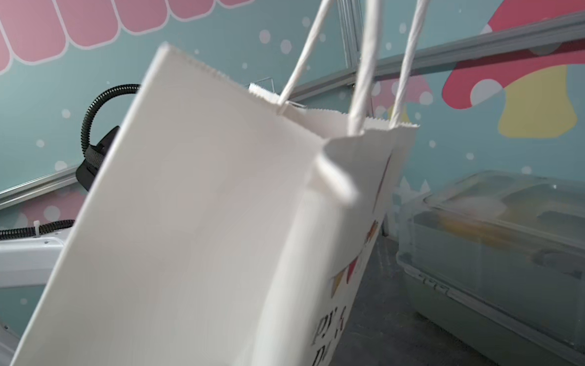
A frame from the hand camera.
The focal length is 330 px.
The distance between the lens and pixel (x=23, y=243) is 31 centimeters.
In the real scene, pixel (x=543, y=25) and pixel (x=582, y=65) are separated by 8 centimeters, point to point.
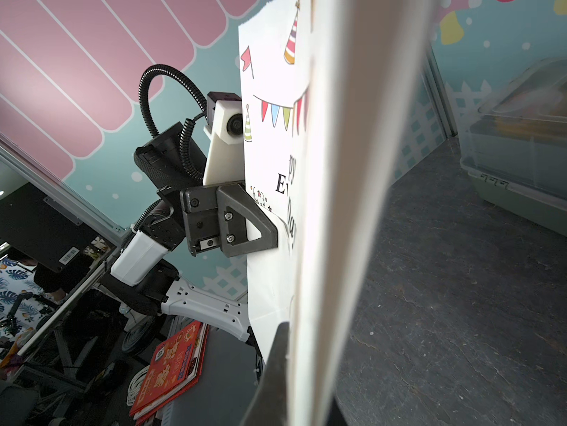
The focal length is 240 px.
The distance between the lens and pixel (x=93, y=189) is 68 centimeters.
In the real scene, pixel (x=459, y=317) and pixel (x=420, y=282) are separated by 10 centimeters, point to point.
